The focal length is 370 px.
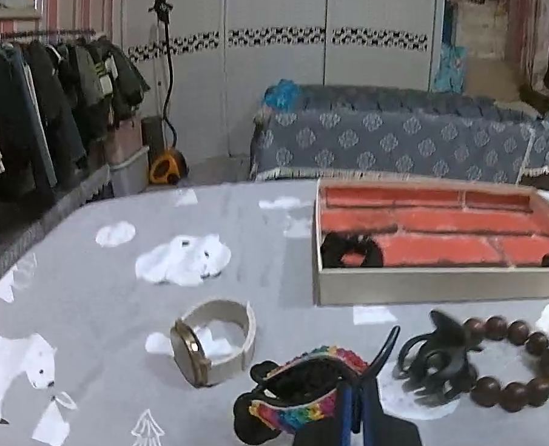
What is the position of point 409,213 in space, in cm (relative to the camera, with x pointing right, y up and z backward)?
(17.6, 1.6, -46.8)

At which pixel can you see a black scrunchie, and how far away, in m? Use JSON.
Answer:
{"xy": [350, 249], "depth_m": 0.365}

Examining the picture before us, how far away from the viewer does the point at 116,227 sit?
0.49 metres

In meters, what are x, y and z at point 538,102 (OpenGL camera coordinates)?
(2.330, 1.254, -2.714)

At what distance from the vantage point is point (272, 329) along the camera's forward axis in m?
0.29

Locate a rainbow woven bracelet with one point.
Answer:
[302, 401]

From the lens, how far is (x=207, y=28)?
10.354 ft

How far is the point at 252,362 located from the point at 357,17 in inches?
139.43

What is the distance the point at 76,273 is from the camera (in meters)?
0.39

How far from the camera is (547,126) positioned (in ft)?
6.18

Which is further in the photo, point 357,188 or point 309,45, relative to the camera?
point 309,45

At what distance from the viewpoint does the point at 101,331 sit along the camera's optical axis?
0.30 metres

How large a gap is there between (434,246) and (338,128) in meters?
1.23

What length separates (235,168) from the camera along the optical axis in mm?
3339

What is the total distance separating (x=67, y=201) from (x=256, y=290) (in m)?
2.00

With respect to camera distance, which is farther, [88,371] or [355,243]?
[355,243]

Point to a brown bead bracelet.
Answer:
(520, 361)

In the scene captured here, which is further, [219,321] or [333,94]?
[333,94]

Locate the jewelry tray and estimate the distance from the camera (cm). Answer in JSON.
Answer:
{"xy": [463, 286], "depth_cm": 28.9}

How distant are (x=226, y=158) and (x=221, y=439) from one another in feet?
11.76

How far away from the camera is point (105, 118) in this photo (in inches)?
82.97

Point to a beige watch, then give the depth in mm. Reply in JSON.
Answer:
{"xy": [214, 340], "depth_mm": 279}
